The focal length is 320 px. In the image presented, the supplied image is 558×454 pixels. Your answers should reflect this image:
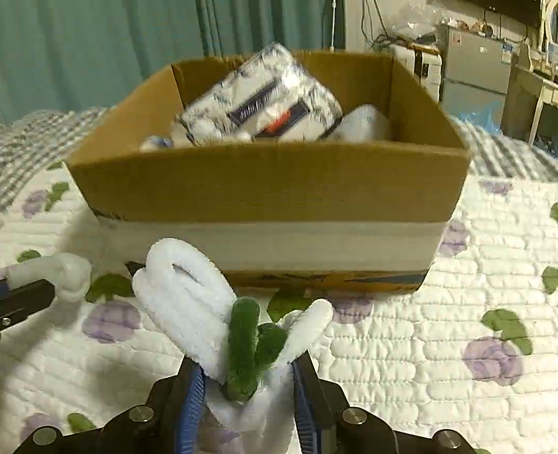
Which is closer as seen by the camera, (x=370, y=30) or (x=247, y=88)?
(x=247, y=88)

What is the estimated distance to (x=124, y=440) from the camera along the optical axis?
57mm

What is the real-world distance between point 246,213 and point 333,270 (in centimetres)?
6.8

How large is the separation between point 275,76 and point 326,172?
5.08 inches

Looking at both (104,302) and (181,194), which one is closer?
(181,194)

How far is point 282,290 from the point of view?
222 mm

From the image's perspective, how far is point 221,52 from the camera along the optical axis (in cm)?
195.6

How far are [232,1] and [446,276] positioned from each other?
7.181 feet

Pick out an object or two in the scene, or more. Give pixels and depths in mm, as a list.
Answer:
- plastic tissue pack (264, 103): 230 mm
- open cardboard box (274, 190): 155 mm

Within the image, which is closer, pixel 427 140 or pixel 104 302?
pixel 427 140

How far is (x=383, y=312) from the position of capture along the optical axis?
20.8cm

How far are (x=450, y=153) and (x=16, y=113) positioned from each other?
1.099m

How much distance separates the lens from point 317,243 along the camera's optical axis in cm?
18.0

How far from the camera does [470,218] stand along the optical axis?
0.267 meters

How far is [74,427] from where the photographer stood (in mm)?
143

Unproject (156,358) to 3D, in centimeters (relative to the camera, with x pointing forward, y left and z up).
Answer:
(18.6, 7.8, -8.4)

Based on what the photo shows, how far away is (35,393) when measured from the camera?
15.5cm

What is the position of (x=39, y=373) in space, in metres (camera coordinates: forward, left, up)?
(0.167, 0.170, -0.100)
